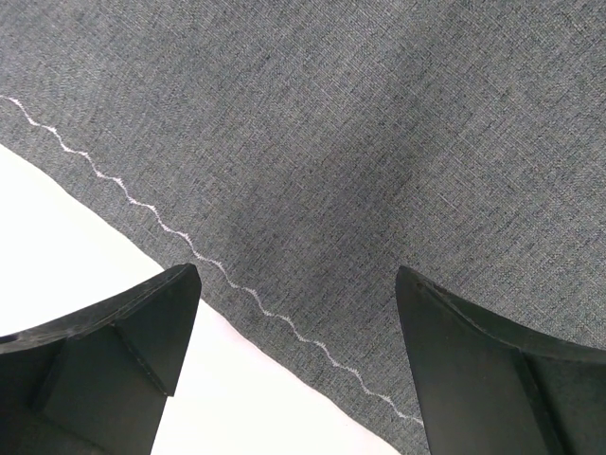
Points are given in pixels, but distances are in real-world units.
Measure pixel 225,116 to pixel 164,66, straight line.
Roughly 38 millimeters.
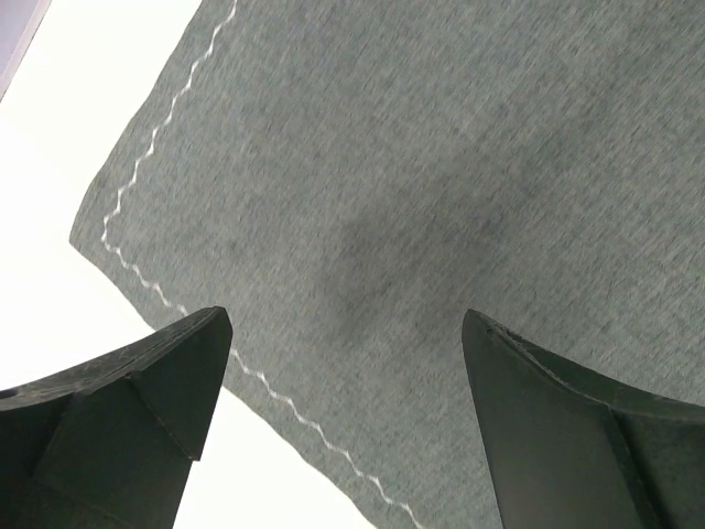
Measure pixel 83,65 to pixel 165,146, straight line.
Roughly 82 millimeters.
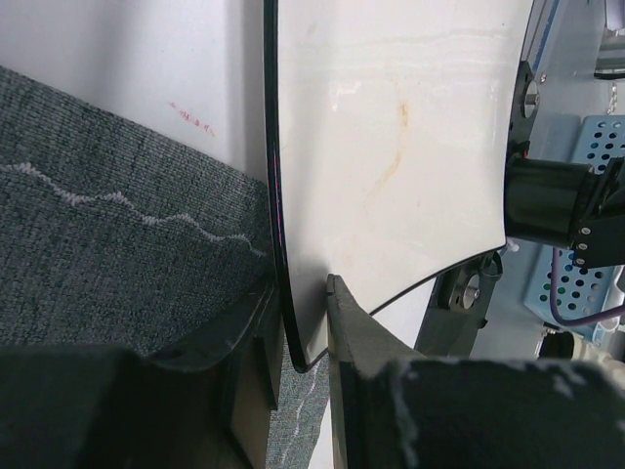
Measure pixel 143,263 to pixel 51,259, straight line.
Roughly 23 millimeters.
